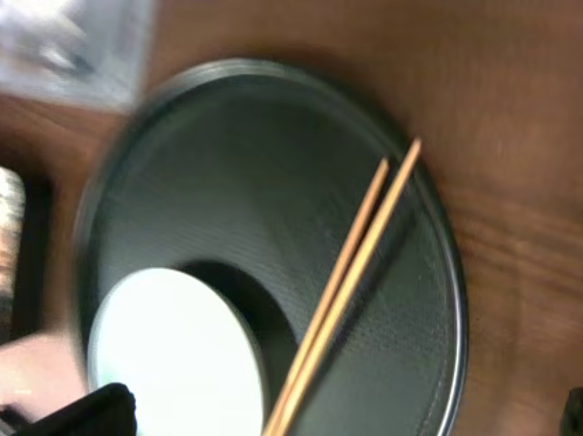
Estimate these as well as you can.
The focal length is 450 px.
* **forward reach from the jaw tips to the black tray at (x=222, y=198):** 0.26 m
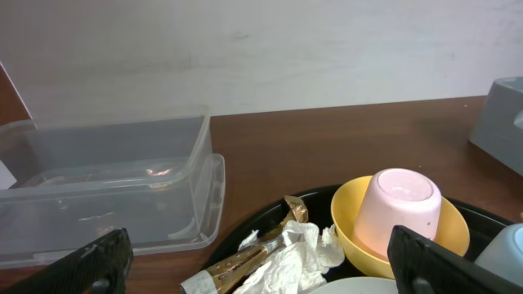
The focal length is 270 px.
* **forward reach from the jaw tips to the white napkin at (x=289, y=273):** 0.09 m
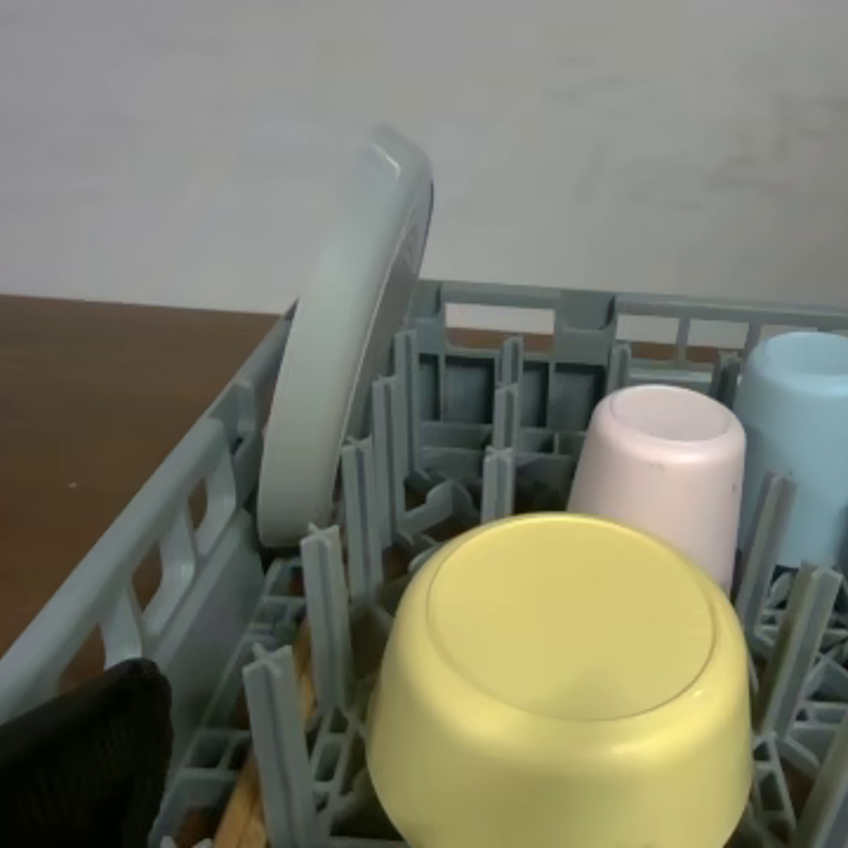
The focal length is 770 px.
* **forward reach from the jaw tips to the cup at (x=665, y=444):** 0.17 m
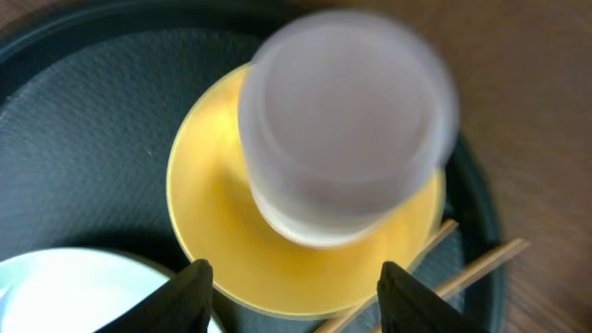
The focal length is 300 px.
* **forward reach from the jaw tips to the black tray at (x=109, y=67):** 0.10 m
